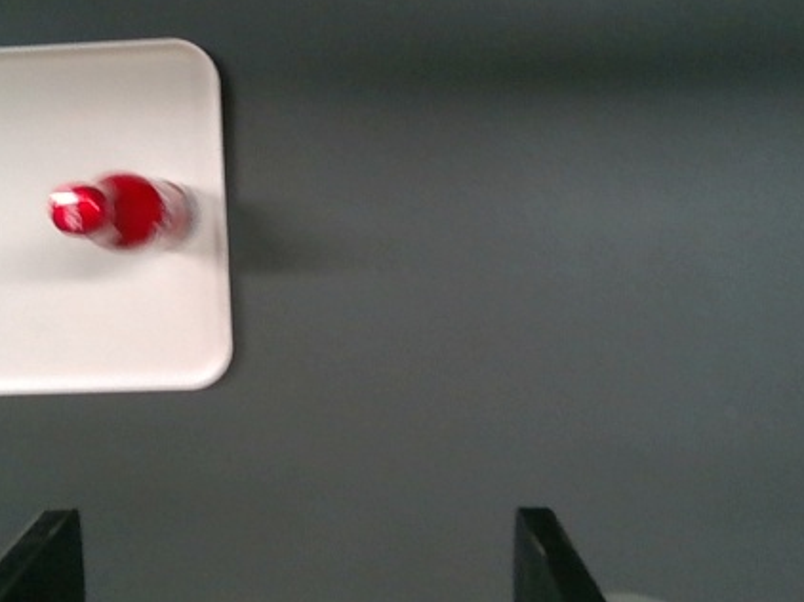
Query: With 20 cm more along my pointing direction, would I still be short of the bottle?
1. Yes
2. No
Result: 1.
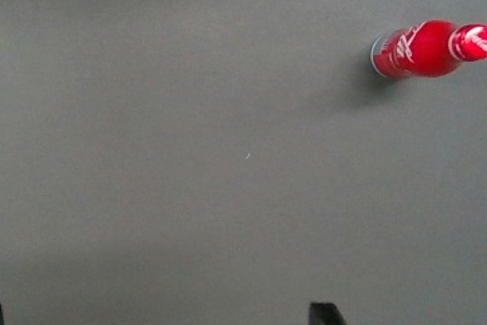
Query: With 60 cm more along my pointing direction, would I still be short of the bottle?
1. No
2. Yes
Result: 1.
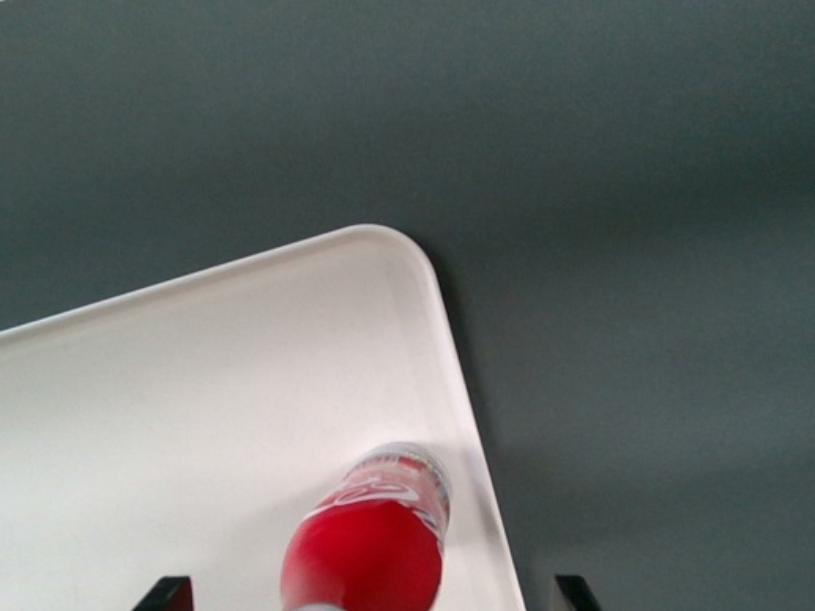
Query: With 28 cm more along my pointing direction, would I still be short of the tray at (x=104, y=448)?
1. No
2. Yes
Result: 1.
